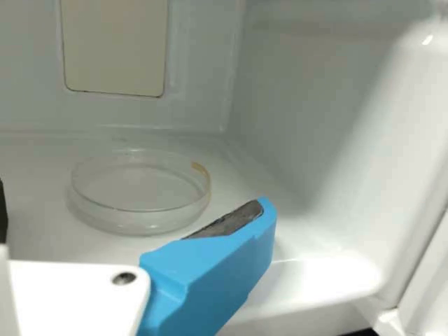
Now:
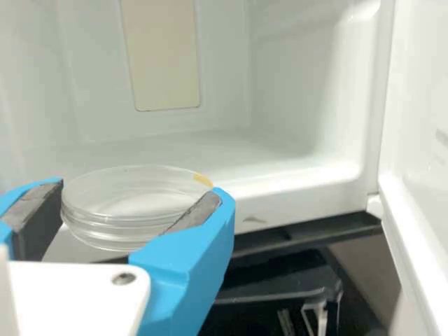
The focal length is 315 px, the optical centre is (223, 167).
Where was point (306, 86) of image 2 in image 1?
[315, 117]
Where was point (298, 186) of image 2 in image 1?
[290, 304]
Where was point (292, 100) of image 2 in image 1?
[288, 126]
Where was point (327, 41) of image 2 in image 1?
[369, 65]
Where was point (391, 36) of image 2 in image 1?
out of view
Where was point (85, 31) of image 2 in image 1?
out of view
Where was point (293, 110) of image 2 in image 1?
[288, 140]
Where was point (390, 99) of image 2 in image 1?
out of view
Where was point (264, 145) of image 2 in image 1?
[239, 177]
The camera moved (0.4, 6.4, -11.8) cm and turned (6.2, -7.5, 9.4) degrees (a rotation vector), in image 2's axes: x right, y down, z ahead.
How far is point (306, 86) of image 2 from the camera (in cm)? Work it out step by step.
Same point in image 1: (315, 117)
Lens distortion: small
With the camera's turn undone = (315, 117) rotated by (-6.2, 7.5, -9.4) degrees = (353, 132)
Disparity in x = 353 - 306 = 47 px
Pixels from centre = 353 - 223 = 130 px
Depth = (focal length * move right - pixels from centre * move ahead) / disparity = (315 * 0.4 - 130 * (-11.8)) / 47 = (126 - (-1534)) / 47 = 1660 / 47 = 35.3 cm
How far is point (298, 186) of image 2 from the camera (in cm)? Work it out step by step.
Same point in image 1: (290, 304)
Lens distortion: small
With the camera's turn undone = (290, 304) rotated by (-6.2, 7.5, -9.4) degrees = (367, 336)
Disparity in y = 336 - 186 = 150 px
Pixels from centre = 336 - 167 = 169 px
Depth = (focal length * move down - pixels from centre * move ahead) / disparity = (315 * 6.4 - 169 * (-11.8)) / 150 = (2016 - (-1994.2)) / 150 = 4010.2 / 150 = 26.7 cm
